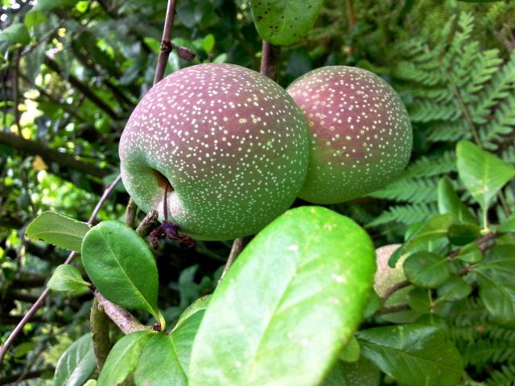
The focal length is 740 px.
### How much is the distance from the green fruit near 216,150 to the green leaf near 121,266, in centimetres? Roughly is fine. Spell it out.
five centimetres

### Give me the direct distance from the spot at pixel 290,141 to the leaf midrib near 128,277. In centimetres, please. Roughly is fine. Spell it out.
seven centimetres

### Tell me how far into the scene the leaf midrib near 128,277 sits, measured from the camera. In centimetres, please. Roughly is fine. Spell it out.
twenty-three centimetres

### Estimate depth: the green leaf near 121,266. In centimetres, please. Roughly is fine. Spell it out.
twenty-three centimetres

### In this photo, does the green fruit near 216,150 lie less than 44 centimetres from the point the shot was taken from?
yes

